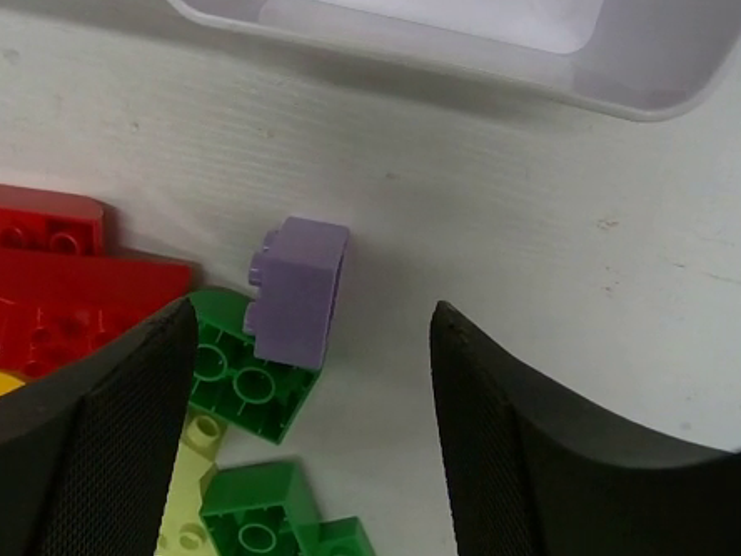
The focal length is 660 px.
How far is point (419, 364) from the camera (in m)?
0.214
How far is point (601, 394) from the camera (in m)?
0.211
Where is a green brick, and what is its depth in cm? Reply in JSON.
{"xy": [259, 510], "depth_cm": 22.5}
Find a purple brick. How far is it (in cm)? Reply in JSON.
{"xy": [296, 267], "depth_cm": 17.2}
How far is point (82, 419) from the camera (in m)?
0.085
